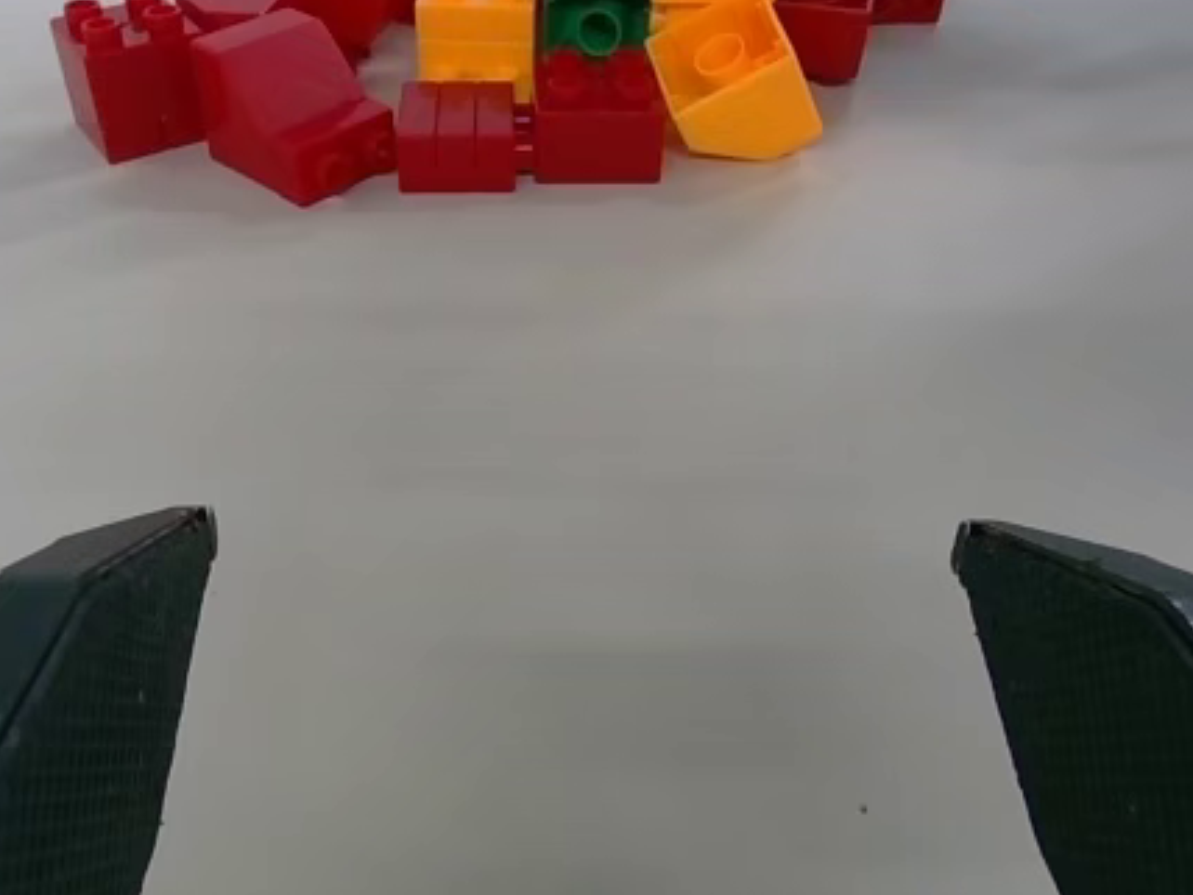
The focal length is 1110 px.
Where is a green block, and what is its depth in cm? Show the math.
Location: (595, 6)
Edges: (544, 12), (648, 12)
Apparent span = 648 - 544 = 104 px
Actual span ≈ 2.4 cm
Distance = focal length * actual span / apparent span = 1110 * 2.4 / 104 = 25.6 cm
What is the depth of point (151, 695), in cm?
8.6
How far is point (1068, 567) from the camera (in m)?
0.09
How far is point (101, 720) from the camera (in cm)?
7.5
